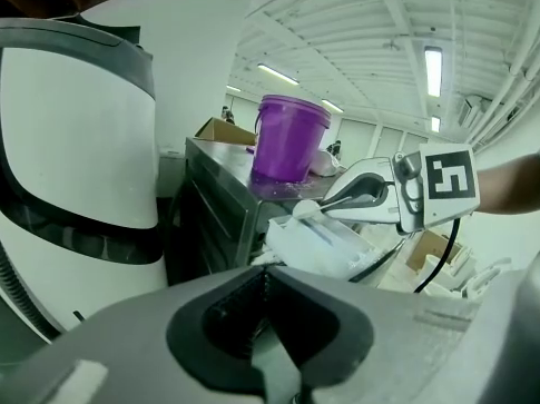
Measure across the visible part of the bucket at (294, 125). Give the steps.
Physical size ≈ 13.0 cm
Edge pixels: (259, 131), (318, 148)
Size in pixels = √((318 - 259)² + (148 - 131)²) = 61 px
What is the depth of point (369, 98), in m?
3.675
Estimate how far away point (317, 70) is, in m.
3.140
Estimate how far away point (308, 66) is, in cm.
306.6
